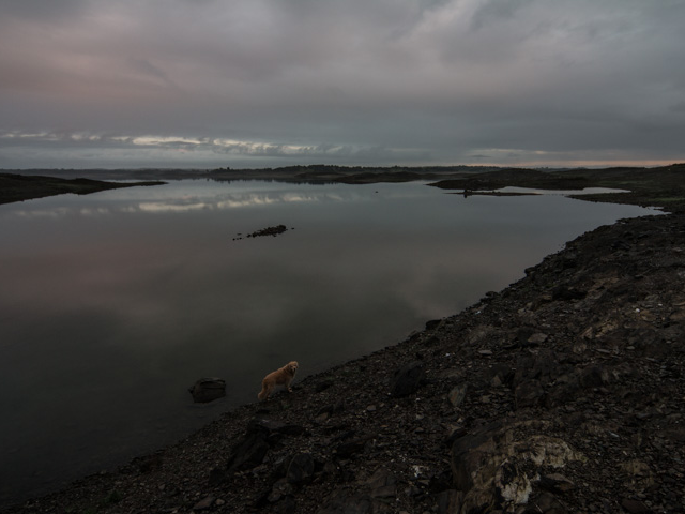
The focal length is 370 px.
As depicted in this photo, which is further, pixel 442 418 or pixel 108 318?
pixel 108 318

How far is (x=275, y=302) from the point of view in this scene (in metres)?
21.0

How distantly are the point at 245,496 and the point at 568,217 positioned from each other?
5990cm

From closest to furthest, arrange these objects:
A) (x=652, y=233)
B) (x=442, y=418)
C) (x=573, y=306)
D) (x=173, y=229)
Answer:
(x=442, y=418) → (x=573, y=306) → (x=652, y=233) → (x=173, y=229)

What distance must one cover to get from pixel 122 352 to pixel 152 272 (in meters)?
13.9

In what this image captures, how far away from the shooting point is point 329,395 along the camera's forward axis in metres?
11.6

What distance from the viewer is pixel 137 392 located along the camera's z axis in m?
12.7

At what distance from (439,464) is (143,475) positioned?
716 cm

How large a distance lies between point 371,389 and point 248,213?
59.2 metres

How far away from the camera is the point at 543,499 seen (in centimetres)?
539

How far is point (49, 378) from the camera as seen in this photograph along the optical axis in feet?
44.8

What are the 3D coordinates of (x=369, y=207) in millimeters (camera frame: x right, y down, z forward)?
(5677, -10264, 75580)

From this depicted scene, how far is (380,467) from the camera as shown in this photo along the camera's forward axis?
7148mm

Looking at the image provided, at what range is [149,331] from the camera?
1744 centimetres

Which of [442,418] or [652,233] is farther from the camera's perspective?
[652,233]

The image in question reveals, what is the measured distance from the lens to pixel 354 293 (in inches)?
878

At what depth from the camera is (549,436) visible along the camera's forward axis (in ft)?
21.8

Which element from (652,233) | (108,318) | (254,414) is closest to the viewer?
(254,414)

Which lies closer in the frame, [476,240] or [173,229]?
[476,240]

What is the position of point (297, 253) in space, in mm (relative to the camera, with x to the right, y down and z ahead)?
(-4242, -337, 34259)

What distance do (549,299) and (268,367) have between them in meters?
11.8

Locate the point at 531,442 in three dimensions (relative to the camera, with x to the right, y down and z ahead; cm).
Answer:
(337, 332, 650)

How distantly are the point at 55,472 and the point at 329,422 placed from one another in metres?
7.13
